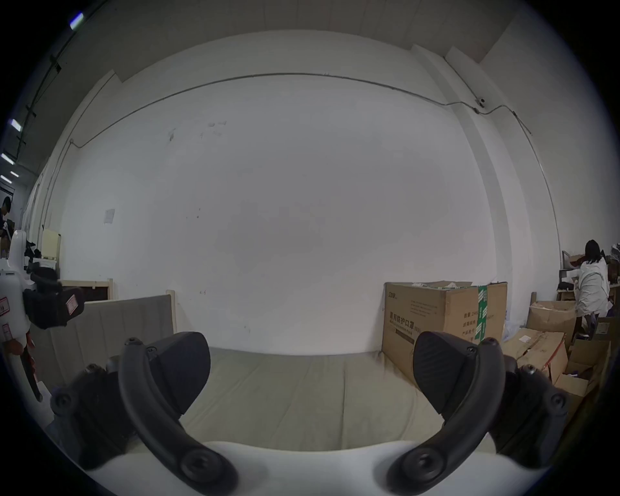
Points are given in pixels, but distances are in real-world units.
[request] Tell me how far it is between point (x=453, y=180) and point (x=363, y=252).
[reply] 123 centimetres.
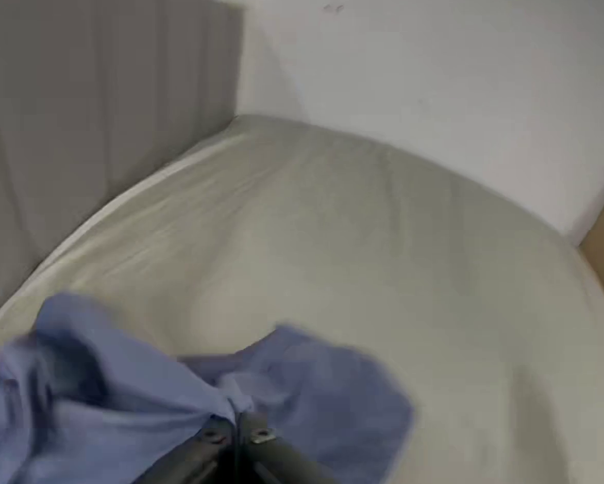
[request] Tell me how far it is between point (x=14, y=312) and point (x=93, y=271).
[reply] 11 centimetres.
